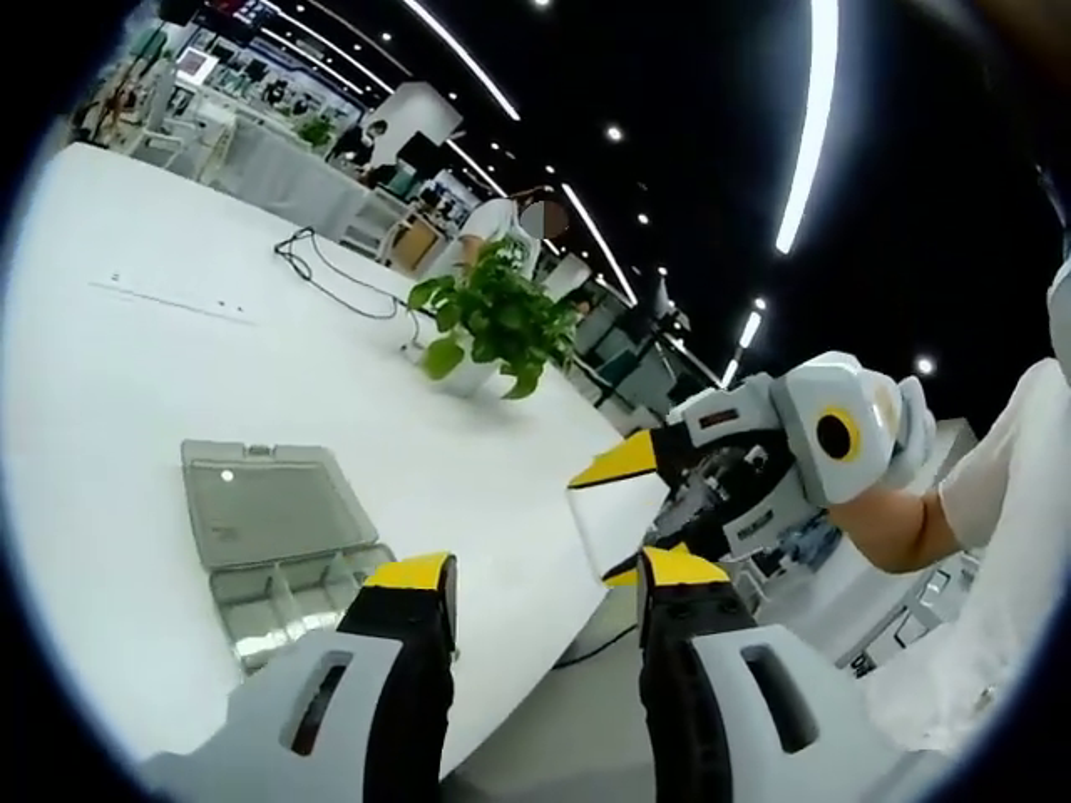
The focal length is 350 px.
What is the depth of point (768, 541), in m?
0.15
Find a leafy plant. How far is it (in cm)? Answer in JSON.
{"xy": [496, 313], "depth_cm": 63.8}
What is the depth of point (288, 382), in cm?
36.3
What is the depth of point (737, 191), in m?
2.56
